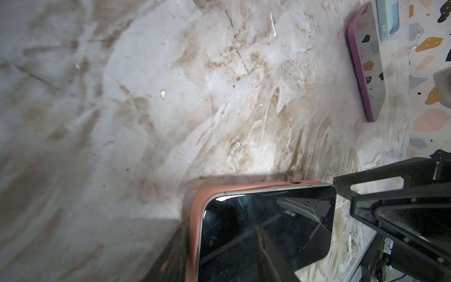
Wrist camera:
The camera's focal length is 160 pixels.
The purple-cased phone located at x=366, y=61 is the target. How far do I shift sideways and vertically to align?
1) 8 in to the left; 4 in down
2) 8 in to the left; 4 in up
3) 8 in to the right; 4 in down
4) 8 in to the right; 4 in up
4) 8 in to the right; 4 in up
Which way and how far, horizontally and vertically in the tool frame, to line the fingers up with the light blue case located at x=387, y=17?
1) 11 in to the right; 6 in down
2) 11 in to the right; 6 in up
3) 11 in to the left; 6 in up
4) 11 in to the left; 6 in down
2) 11 in to the right; 6 in up
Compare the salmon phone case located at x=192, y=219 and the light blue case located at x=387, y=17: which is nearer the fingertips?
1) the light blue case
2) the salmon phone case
2) the salmon phone case
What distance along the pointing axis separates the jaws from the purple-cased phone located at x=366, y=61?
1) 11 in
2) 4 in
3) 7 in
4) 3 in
3) 7 in
